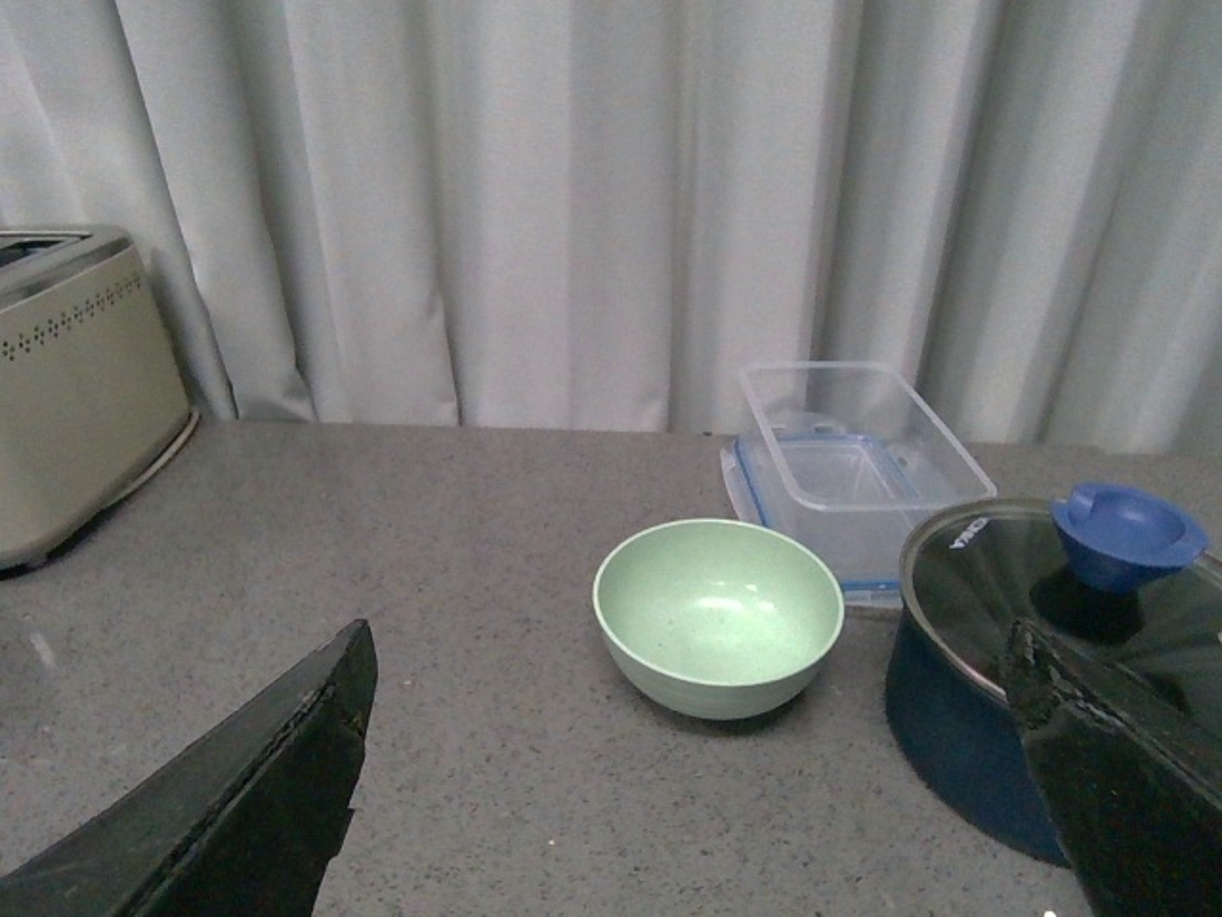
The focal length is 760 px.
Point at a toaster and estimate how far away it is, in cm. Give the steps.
Pixel: (96, 405)
Endpoints: (98, 226), (98, 511)
Span in pixels = 511 - 226 = 285 px
True span ~ 23.0 cm
Depth = focal length * true span / span in pixels = 760 * 23.0 / 285 = 61.3 cm
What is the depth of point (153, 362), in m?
0.65
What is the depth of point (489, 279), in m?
0.64
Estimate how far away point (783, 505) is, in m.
0.49
